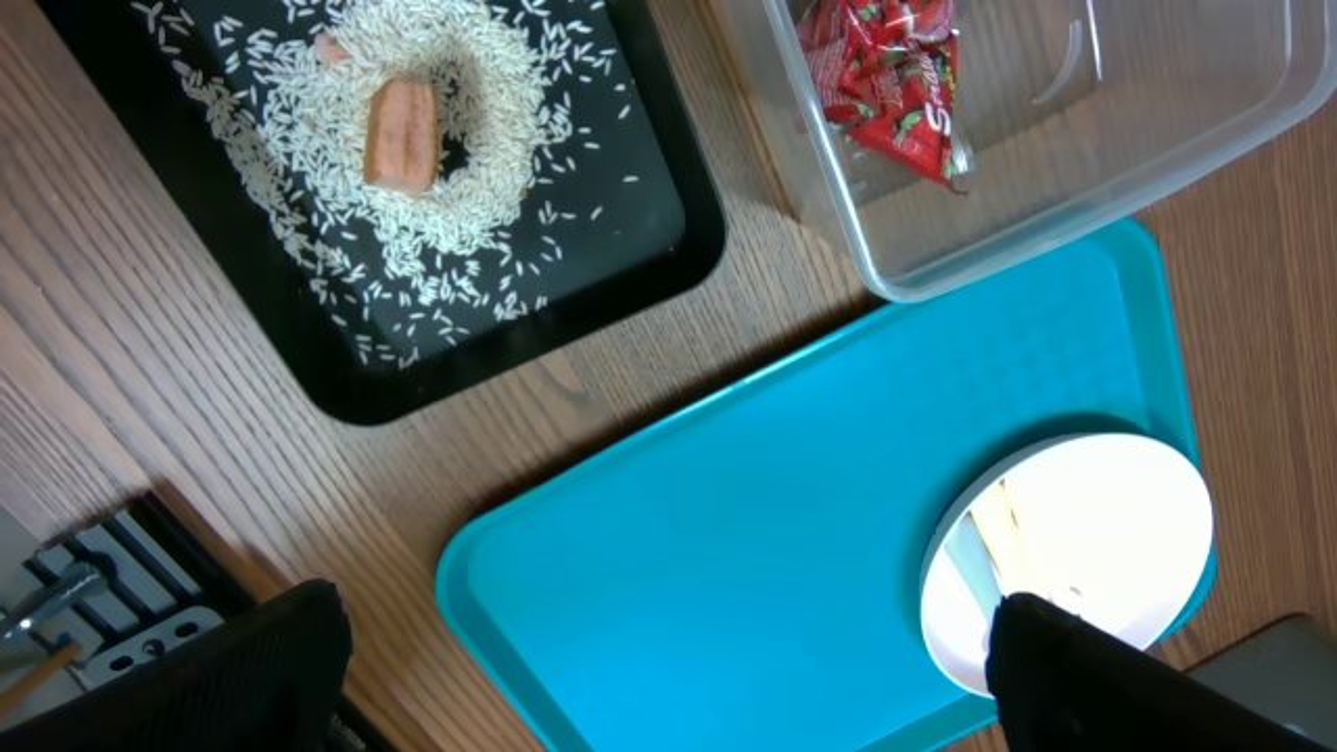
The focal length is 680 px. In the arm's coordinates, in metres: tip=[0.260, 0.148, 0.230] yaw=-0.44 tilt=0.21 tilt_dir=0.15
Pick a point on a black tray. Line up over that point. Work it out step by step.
Black tray: pixel (629, 272)
Spot straight below the gripper: (582, 282)
Offset right in the image ≈ 0.022 m
Offset up in the image ≈ 0.004 m
Image right, in the arm's axes = (cos(yaw), sin(yaw)) = (cos(-0.44), sin(-0.44)) = (0.905, -0.426)
Image up, in the arm's axes = (-sin(yaw), cos(yaw)) = (0.426, 0.905)
Move = offset right · image right + offset up · image up = 0.022 · (0.905, -0.426) + 0.004 · (0.426, 0.905) = (0.022, -0.006) m
New position = tip + move = (0.260, 0.148) + (0.022, -0.006) = (0.282, 0.142) m
Length of the move = √(0.022² + (-0.006)²) = 0.023 m
Lined up before the move (within 0.02 m)? 0.023 ≥ 0.02, so no
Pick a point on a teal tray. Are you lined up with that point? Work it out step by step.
Teal tray: pixel (679, 596)
Spot straight below the gripper: (582, 282)
Offset right in the image ≈ 0.049 m
Offset up in the image ≈ -0.181 m
Image right, in the arm's axes = (cos(yaw), sin(yaw)) = (cos(-0.44), sin(-0.44)) = (0.905, -0.426)
Image up, in the arm's axes = (-sin(yaw), cos(yaw)) = (0.426, 0.905)
Move = offset right · image right + offset up · image up = 0.049 · (0.905, -0.426) + (-0.181) · (0.426, 0.905) = (-0.033, -0.185) m
New position = tip + move = (0.260, 0.148) + (-0.033, -0.185) = (0.227, -0.037) m
Length of the move = √((-0.033)² + (-0.185)²) = 0.188 m
Lined up (within 0.02 m)? 0.188 ≥ 0.02, so no
